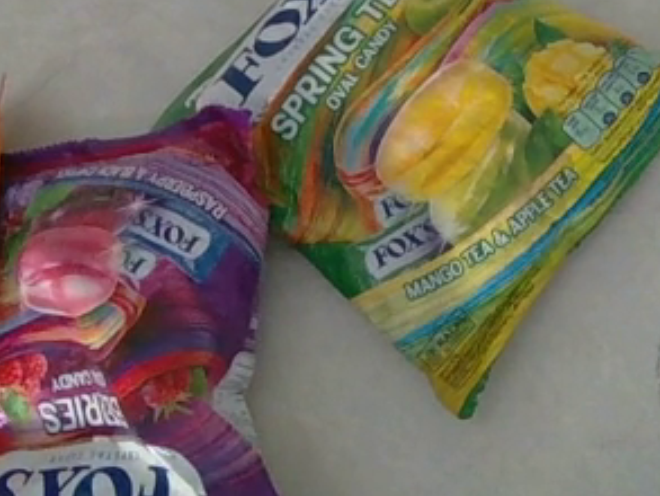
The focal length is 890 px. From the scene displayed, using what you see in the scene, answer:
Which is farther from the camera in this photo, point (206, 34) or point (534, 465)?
point (206, 34)

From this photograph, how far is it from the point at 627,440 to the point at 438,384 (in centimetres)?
6.0

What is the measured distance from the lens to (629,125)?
0.892 feet

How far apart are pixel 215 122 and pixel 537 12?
0.115 metres

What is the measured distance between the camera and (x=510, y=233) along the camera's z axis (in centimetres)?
27.3

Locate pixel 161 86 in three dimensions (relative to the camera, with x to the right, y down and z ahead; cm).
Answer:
(-6.9, -6.6, 35.7)

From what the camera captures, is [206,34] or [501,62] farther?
[206,34]

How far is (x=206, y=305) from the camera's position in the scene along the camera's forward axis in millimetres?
281

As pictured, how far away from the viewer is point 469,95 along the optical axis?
276 mm

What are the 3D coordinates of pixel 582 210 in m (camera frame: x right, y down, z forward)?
(0.079, -0.012, 0.277)

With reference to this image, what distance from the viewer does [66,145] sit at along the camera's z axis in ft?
1.092

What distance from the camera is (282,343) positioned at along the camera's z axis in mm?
317

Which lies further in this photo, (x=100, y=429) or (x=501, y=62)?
(x=100, y=429)

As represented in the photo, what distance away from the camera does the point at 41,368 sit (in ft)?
1.000

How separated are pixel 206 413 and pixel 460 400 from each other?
0.252ft

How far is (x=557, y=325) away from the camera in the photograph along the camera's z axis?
29.1 cm

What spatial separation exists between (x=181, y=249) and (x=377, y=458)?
9.4 cm
